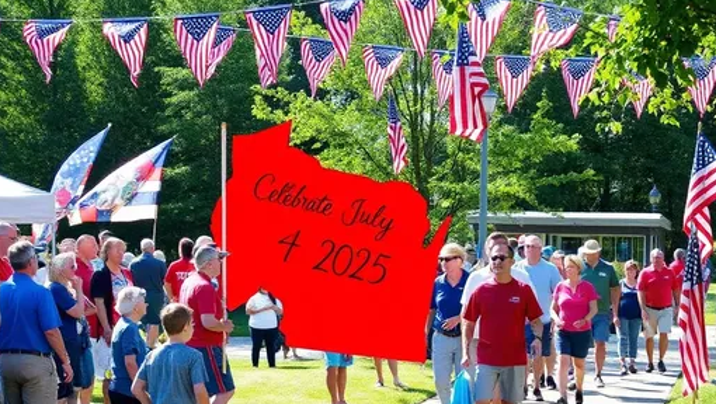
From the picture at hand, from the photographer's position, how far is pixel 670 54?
8.74 m

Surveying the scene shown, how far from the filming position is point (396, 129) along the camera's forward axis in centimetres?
2204

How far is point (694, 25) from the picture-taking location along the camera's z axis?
898 cm

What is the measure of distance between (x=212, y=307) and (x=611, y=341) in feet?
52.8

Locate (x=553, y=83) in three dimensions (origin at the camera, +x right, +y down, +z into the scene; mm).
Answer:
(8760, -5304, 50204)

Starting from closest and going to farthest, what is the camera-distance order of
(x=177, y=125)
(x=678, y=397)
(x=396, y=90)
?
1. (x=678, y=397)
2. (x=396, y=90)
3. (x=177, y=125)

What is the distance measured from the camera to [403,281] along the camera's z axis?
9413 millimetres

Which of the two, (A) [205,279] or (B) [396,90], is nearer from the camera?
(A) [205,279]

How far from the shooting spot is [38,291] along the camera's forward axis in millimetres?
8940

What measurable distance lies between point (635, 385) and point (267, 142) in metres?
8.76

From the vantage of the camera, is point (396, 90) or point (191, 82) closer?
point (396, 90)

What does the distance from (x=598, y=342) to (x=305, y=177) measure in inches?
291

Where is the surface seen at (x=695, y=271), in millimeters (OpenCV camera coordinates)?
(3387, 697, 11229)

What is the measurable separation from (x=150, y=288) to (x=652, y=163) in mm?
42581

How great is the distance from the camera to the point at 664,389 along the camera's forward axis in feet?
51.7

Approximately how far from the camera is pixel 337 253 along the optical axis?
9.49m

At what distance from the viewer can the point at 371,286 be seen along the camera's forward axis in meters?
9.44

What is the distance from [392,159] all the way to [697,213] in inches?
492

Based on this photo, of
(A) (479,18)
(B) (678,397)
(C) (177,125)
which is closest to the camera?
(B) (678,397)

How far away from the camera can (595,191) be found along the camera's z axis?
2211 inches

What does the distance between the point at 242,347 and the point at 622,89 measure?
11875 millimetres

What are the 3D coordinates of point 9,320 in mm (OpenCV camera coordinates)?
(-2790, 949, 8911)
